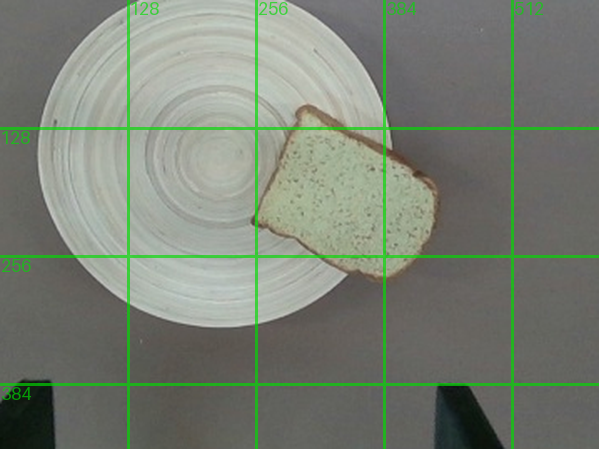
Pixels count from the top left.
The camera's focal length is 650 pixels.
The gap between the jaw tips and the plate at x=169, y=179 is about 43 cm.
